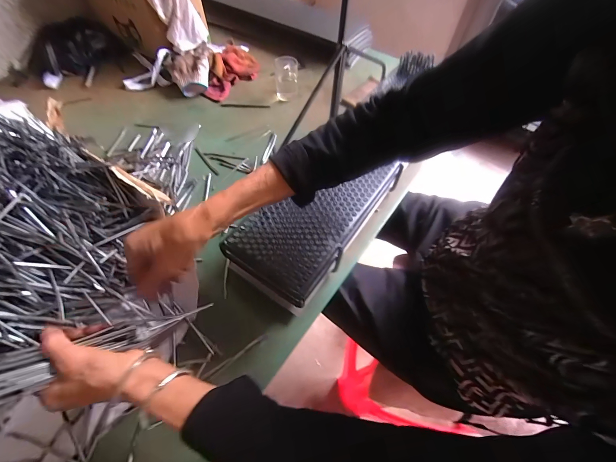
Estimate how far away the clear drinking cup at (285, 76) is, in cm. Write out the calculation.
Endpoints: (286, 55), (286, 101)
Physical size ≈ 11.4 cm
Size in the image = 101 - 55 = 46 px
Focal length ≈ 280 px
Depth = focal length * physical size / size in the image = 280 * 11.4 / 46 = 69.4 cm
